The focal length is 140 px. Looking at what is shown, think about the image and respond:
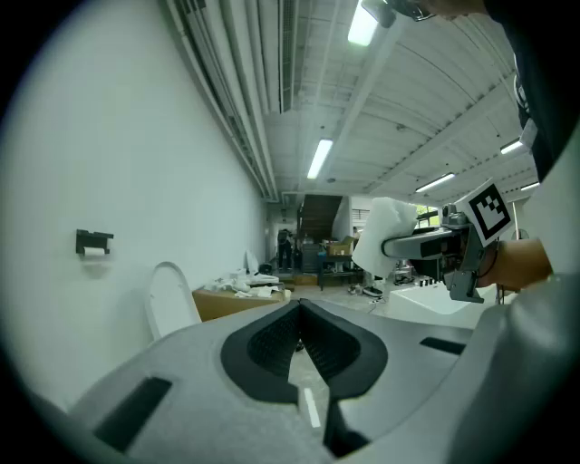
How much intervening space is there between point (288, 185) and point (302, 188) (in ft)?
1.367

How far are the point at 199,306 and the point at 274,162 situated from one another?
115.74 inches

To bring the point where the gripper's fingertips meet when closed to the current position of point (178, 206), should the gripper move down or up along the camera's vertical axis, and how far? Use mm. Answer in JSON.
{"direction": "up", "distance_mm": 268}

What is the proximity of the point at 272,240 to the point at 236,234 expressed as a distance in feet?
8.863

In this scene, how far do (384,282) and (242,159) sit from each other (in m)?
4.472

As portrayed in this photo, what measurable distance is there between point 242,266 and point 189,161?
2006 millimetres

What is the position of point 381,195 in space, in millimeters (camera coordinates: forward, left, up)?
(4136, -3028, 1277)

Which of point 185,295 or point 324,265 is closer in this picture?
point 185,295

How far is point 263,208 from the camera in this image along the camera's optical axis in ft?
14.541

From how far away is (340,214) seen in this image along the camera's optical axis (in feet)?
14.991

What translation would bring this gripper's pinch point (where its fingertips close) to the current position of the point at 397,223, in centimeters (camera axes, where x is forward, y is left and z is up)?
(5.1, -13.4, 6.6)

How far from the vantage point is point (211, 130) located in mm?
1202

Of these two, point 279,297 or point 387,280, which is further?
point 387,280

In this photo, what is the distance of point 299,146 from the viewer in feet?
7.603

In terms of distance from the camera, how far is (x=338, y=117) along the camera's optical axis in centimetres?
159.0

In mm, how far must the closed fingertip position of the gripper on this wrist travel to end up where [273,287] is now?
1301

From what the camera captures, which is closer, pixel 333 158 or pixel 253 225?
pixel 333 158

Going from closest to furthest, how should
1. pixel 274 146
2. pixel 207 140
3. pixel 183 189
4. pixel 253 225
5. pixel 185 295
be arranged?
pixel 185 295
pixel 183 189
pixel 207 140
pixel 274 146
pixel 253 225

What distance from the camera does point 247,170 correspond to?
2652mm

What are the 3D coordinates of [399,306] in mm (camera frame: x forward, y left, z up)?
(1243, -1228, -865)

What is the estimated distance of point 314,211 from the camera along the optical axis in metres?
4.636

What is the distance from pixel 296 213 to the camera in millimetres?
4834

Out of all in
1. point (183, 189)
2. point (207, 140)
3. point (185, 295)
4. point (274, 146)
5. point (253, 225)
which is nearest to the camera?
point (185, 295)

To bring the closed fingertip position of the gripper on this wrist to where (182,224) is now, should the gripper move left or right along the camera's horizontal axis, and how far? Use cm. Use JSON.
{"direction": "left", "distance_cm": 94.3}

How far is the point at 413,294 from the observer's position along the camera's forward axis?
4.403ft

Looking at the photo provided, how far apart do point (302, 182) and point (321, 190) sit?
758mm

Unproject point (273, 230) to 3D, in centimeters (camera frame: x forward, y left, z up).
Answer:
(488.5, 72.5, 6.7)
